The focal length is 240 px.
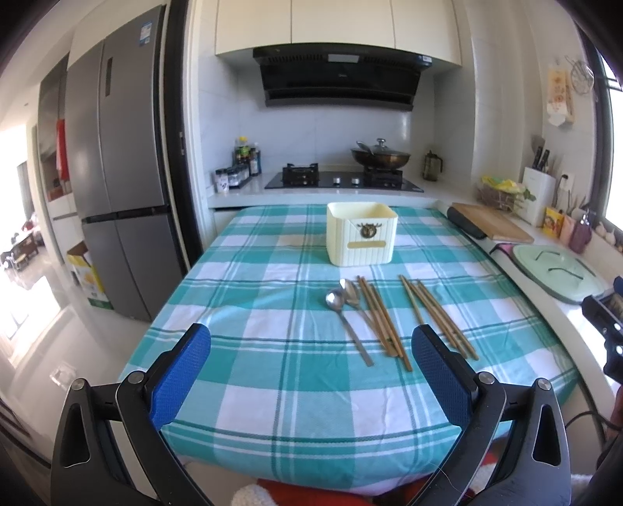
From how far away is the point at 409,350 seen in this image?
13.80 inches

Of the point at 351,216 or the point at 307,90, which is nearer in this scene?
the point at 351,216

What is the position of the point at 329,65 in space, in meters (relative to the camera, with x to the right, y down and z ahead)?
(0.104, -1.015, 0.967)

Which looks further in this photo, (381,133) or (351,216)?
(381,133)

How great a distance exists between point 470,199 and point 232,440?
49.78 inches

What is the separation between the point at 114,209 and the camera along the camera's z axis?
947 millimetres

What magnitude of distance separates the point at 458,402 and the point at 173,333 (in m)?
0.456

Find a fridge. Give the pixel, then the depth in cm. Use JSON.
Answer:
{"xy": [117, 175], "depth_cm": 85.7}

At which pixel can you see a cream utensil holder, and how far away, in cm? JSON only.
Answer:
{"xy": [362, 238], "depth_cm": 54.8}

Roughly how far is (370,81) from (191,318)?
4.497ft

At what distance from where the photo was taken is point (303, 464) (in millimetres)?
204

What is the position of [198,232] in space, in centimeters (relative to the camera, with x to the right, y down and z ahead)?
(-48.9, -11.3, 98.1)

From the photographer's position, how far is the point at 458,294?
18.52 inches

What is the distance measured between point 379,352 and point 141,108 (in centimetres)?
121.7

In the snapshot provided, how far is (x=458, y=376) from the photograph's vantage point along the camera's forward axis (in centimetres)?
6.8

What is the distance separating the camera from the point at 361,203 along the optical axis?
63.3 cm

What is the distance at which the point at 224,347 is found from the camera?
1.200 feet

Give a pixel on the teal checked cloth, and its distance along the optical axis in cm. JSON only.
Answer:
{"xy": [273, 370], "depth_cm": 33.1}

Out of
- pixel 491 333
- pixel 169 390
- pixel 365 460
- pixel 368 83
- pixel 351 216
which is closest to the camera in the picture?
pixel 169 390

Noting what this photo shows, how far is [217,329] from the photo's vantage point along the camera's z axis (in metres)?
0.403
